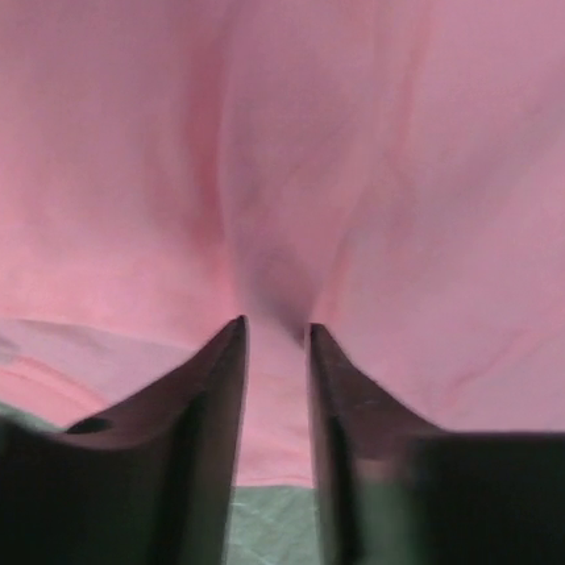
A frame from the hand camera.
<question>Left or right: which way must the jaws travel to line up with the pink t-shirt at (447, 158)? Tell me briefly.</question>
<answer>Hmm, right.</answer>
